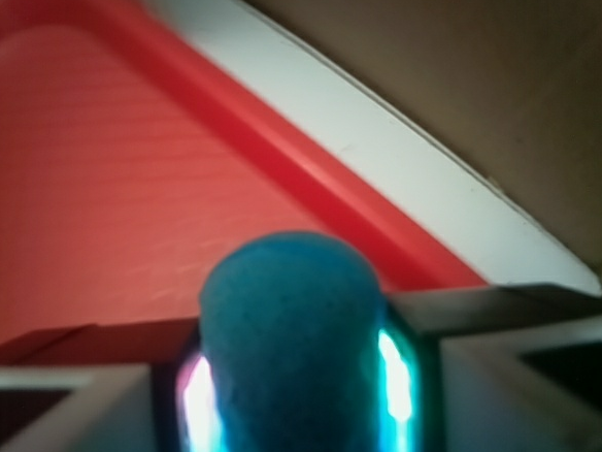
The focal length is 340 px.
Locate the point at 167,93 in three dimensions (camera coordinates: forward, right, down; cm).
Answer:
(13.6, -5.5, -5.4)

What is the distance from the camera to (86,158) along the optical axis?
12.8 centimetres

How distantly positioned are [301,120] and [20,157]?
0.377 feet

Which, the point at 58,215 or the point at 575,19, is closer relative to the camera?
the point at 575,19

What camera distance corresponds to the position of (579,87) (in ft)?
0.322

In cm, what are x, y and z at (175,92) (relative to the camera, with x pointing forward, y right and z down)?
(13.4, -5.0, -5.4)

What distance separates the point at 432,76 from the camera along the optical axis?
132mm

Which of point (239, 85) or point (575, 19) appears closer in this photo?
point (575, 19)

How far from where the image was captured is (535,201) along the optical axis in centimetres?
13.9

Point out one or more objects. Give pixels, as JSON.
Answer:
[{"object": "blue ball", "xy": [293, 353]}]

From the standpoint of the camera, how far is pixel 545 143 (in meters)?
0.120

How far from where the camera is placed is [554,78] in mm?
102

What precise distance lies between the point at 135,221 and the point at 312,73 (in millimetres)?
98

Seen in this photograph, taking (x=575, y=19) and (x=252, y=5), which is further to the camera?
(x=252, y=5)

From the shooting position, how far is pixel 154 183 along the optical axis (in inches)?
5.03

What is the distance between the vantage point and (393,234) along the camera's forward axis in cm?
11.7

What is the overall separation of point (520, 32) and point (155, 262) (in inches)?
5.63

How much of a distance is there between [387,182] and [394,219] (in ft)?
0.089
